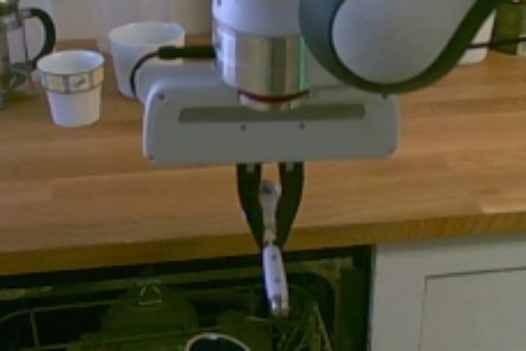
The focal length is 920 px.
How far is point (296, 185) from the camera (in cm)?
74.5
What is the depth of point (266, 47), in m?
0.635
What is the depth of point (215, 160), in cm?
71.8
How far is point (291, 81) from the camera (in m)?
0.654
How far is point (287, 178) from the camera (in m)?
0.740
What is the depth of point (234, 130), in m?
0.703
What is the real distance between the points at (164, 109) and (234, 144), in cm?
6.1
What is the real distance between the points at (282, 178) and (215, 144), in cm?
6.7
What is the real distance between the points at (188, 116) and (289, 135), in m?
0.079
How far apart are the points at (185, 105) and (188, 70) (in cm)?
2.6
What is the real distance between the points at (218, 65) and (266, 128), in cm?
6.5
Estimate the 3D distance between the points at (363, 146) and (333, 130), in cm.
2.9
